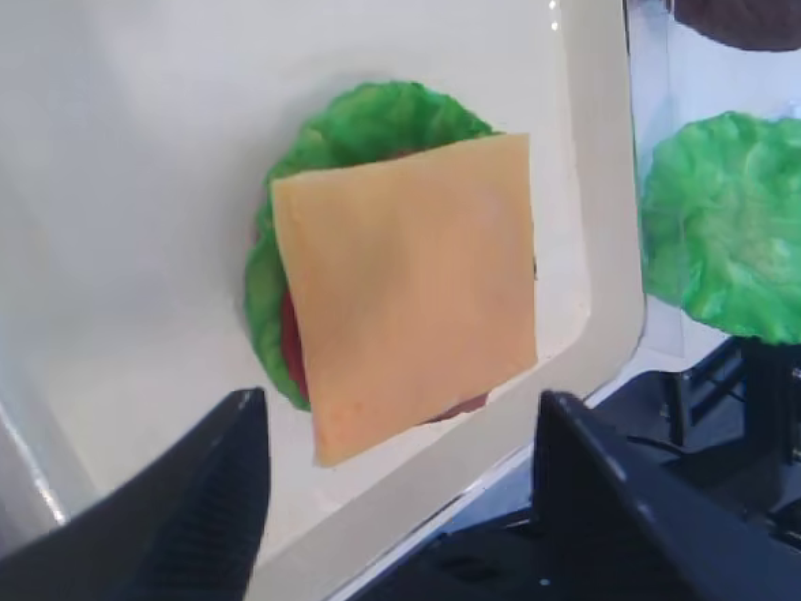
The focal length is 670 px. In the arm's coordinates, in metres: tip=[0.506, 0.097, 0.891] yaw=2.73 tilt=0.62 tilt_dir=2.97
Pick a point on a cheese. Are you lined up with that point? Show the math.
Cheese: at (412, 286)
Spot straight below the gripper: (197, 286)
Offset right in the picture ≈ 0.050 m
Offset up in the picture ≈ 0.001 m
Picture right, in the arm's axes = (cos(yaw), sin(yaw)) = (cos(2.73), sin(2.73)) = (-0.916, 0.400)
Picture up, in the arm's axes = (-sin(yaw), cos(yaw)) = (-0.400, -0.916)
Move = offset right × picture right + offset up × picture up = 0.050 × (-0.916, 0.400) + 0.001 × (-0.400, -0.916) = (-0.046, 0.019) m
Target = tip + move = (0.506, 0.097) + (-0.046, 0.019) = (0.460, 0.116) m
Length of the move = √((-0.046)² + 0.019²) = 0.050 m
Lined up (within 0.02 m)? 0.050 ≥ 0.02, so no
